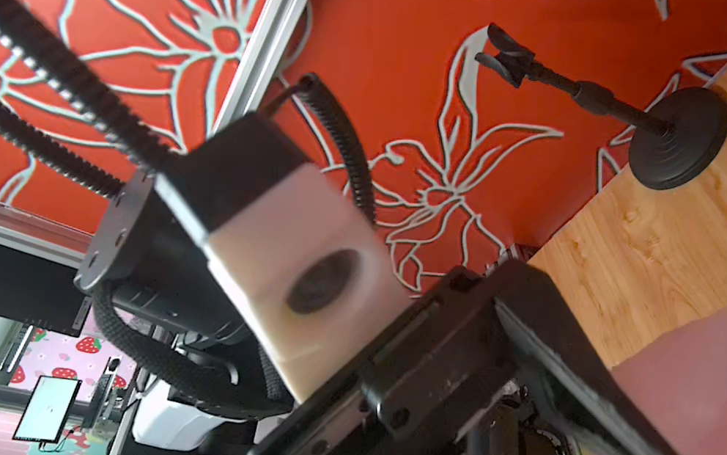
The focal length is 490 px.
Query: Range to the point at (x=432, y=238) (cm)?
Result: 74.0 cm.
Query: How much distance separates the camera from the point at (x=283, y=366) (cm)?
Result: 15.4 cm.
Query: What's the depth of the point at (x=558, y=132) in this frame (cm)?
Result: 62.9 cm.
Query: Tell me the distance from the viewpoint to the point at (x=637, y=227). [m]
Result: 0.542 m.
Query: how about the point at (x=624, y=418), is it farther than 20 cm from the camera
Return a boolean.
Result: False
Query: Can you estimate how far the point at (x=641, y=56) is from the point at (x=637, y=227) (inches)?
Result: 7.6 in.
